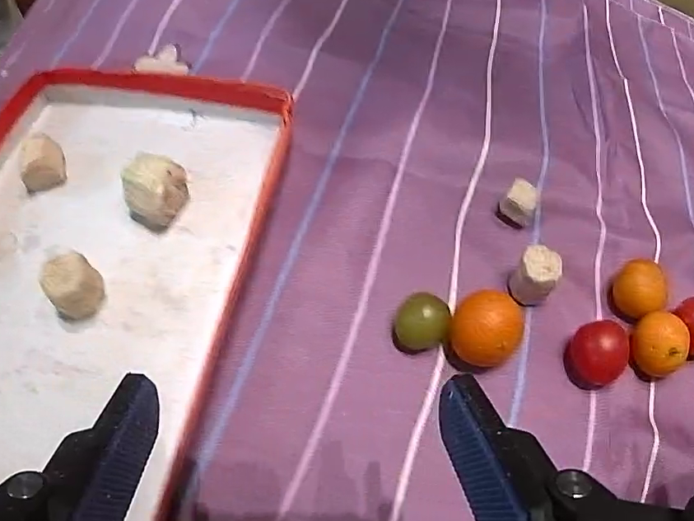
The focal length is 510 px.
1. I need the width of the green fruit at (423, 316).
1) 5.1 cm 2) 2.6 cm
2) 2.6 cm
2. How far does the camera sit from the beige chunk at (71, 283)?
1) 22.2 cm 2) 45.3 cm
1) 22.2 cm
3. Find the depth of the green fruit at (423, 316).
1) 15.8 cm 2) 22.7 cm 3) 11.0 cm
2) 22.7 cm
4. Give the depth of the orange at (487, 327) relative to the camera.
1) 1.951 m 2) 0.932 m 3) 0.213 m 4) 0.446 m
3) 0.213 m
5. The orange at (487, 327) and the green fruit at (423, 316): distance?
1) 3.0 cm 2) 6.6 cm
1) 3.0 cm
